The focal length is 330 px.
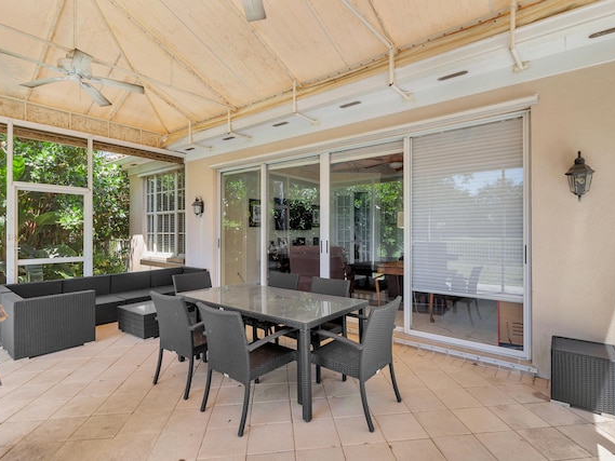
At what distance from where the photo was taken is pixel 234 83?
14.8 feet

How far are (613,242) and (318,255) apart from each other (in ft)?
10.9

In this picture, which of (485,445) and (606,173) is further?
(606,173)

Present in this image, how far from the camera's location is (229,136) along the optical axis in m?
5.53

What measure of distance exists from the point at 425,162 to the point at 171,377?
3613mm

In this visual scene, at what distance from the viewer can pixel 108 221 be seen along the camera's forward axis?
276 inches

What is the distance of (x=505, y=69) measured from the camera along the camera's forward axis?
321cm

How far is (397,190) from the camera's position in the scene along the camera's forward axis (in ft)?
13.7

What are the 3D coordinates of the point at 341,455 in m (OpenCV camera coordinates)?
(0.21, 1.42, 2.06)

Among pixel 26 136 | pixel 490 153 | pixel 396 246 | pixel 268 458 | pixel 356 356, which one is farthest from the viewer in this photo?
pixel 26 136

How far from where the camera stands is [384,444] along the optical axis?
2154 millimetres

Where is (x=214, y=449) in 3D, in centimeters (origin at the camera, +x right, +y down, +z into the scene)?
(-60, 143, 213)

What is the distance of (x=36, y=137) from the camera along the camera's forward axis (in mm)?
5078

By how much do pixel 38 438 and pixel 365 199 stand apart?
3920 mm

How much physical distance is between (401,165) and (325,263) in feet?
5.79

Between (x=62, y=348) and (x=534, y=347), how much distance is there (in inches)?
202

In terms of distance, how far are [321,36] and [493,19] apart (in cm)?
163

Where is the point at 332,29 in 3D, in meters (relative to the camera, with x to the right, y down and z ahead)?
(0.26, -2.07, 3.34)

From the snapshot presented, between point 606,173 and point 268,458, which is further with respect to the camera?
point 606,173

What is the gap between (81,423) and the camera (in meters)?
2.44

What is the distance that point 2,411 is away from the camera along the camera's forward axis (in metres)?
2.60

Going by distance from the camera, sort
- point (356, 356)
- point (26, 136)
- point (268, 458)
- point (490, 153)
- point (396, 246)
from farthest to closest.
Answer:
point (26, 136) > point (396, 246) > point (490, 153) > point (356, 356) > point (268, 458)

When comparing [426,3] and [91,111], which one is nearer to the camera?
[426,3]
